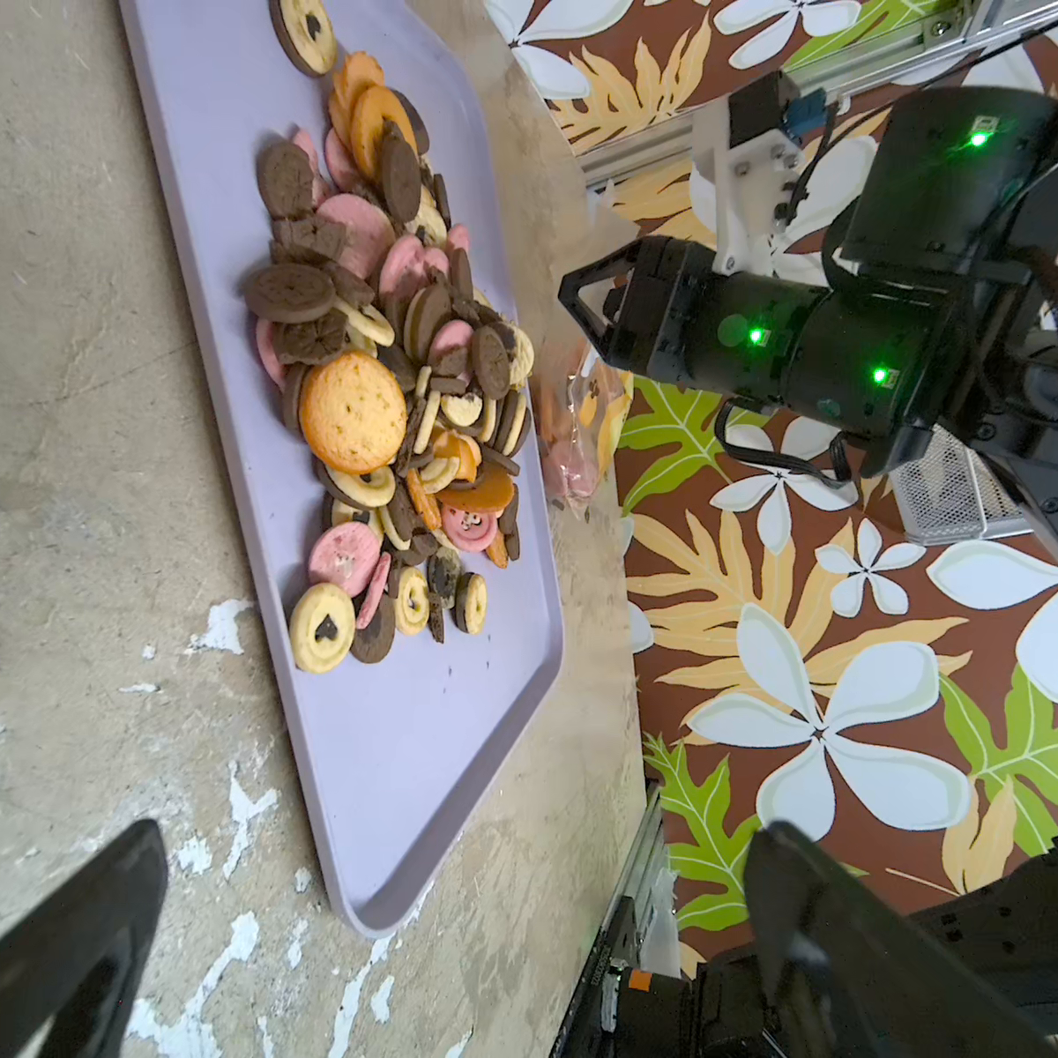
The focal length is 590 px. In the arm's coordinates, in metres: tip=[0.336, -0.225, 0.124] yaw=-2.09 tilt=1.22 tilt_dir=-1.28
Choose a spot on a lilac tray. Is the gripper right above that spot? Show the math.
Lilac tray: at (405, 733)
Going straight down, the gripper lands at: (63, 807)
Error right in the image ≈ 0.144 m
Error up in the image ≈ 0.011 m
Image right, in the arm's axes = (cos(yaw), sin(yaw)) = (cos(-2.09), sin(-2.09)) = (-0.496, -0.868)
Image up, in the arm's axes = (-sin(yaw), cos(yaw)) = (0.868, -0.496)
Move = error right * image right + error up * image up = 0.144 * (-0.496, -0.868) + 0.011 * (0.868, -0.496) = (-0.062, -0.130) m
New position = tip + move = (0.336, -0.225) + (-0.062, -0.130) = (0.274, -0.355) m
Length of the move = sqrt((-0.062)^2 + (-0.130)^2) = 0.144 m
Lined up (within 0.02 m)? 0.144 >= 0.02, so no
